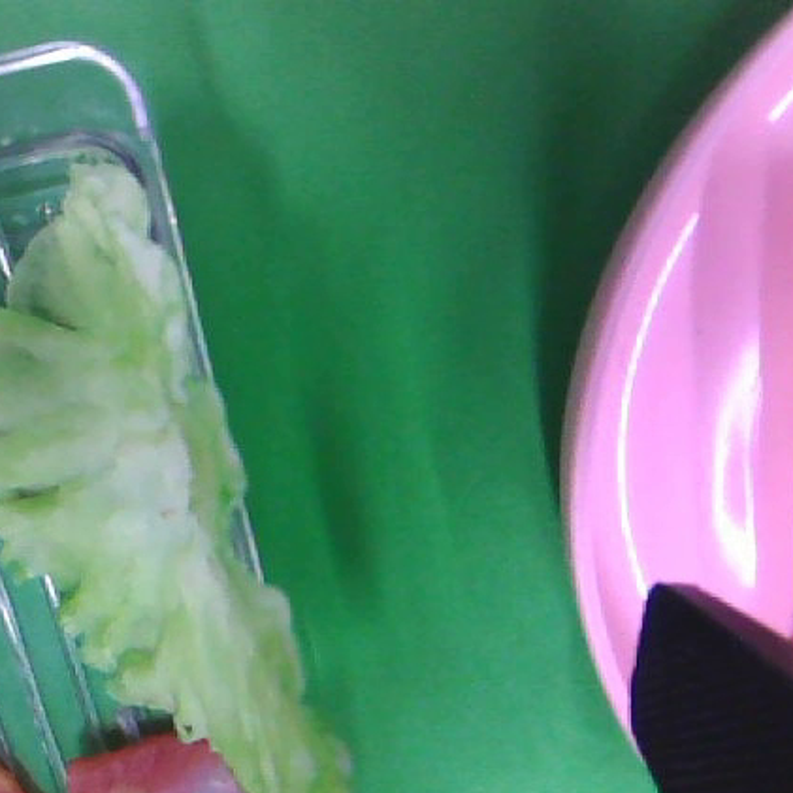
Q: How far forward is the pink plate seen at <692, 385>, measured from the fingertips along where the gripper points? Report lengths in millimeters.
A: 69 millimeters.
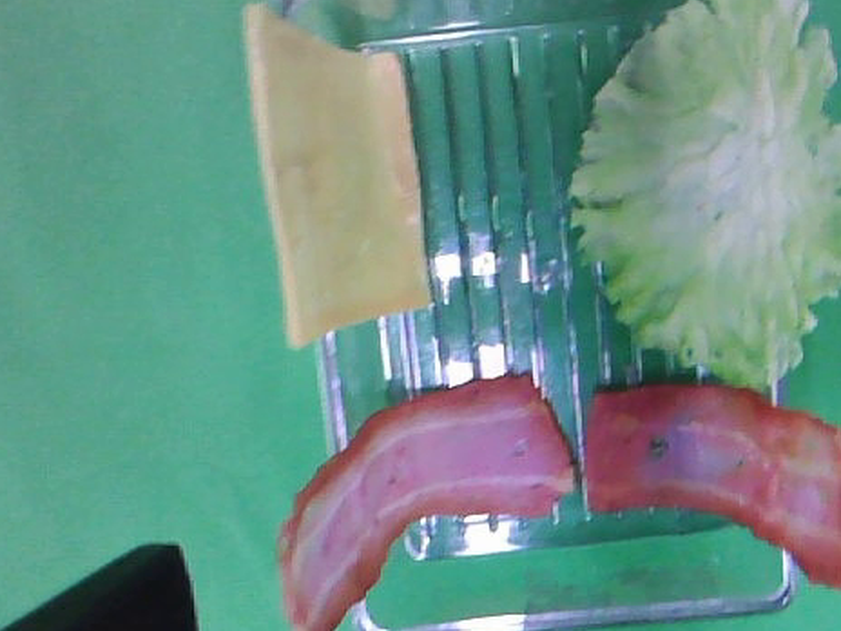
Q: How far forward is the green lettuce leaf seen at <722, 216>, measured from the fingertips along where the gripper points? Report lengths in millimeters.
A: 159 millimeters.
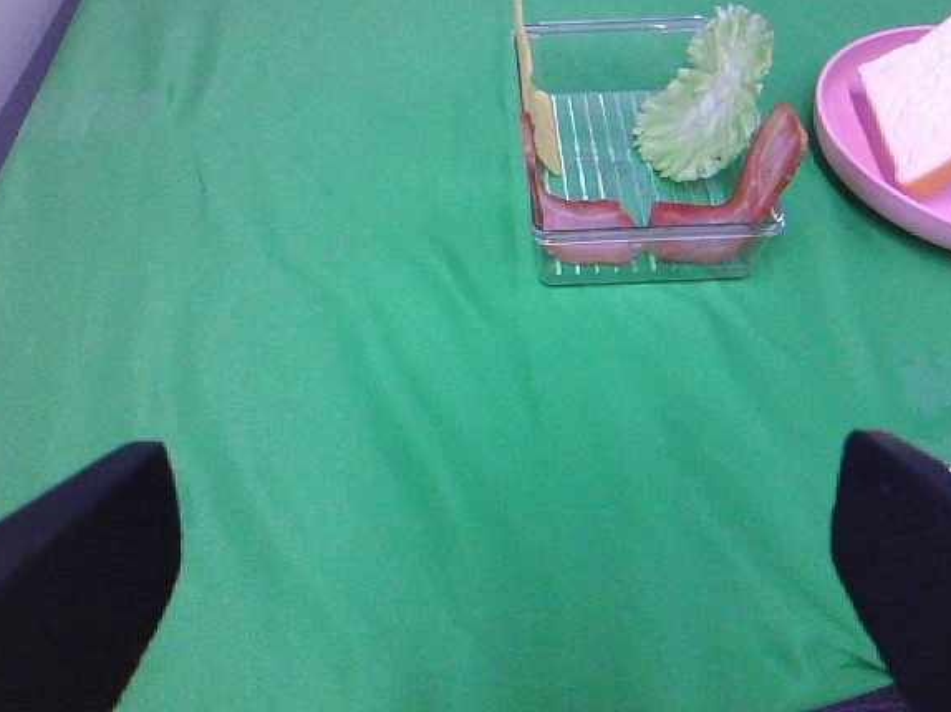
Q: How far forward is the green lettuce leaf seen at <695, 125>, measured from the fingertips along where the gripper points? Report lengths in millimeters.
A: 400 millimeters.
